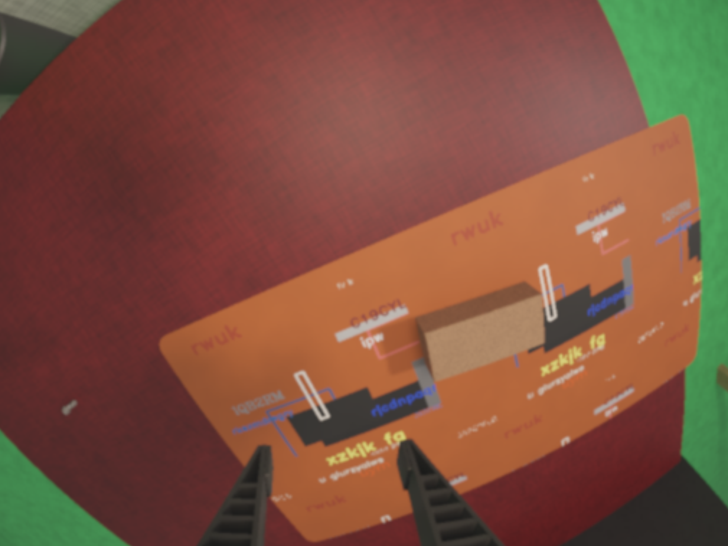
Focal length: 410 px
Query: The spot at <229, 192> closer than the spot at <208, 386>? Yes or no?
Result: yes
Query: The spot at <198, 333> closer than the spot at <623, 353>? Yes or no?
Result: yes
Query: Estimate the camera's range to the box at <480, 330>. I need it in cm. Reply in plain English.
Result: Close to 35.7 centimetres.
Query: Find the distance between the spot at <578, 288> and the camera. I need it in cm. Reply in plain English.
Result: Roughly 40.2 centimetres from the viewpoint.
Query: What depth does the camera see the spot at <202, 357> at? I need it in cm. Reply in plain English.
Result: Somewhere near 36.7 centimetres.
Query: How far would I have to move to get from the spot at <606, 136> to the box at <480, 330> in a straight line? I need it in cm. Reply in plain English.
Result: I get 23.5 centimetres.
Query: Looking at this photo, what's the depth of the spot at <606, 136>? I need it in cm. Reply in plain English.
Result: Its depth is about 35.1 centimetres.
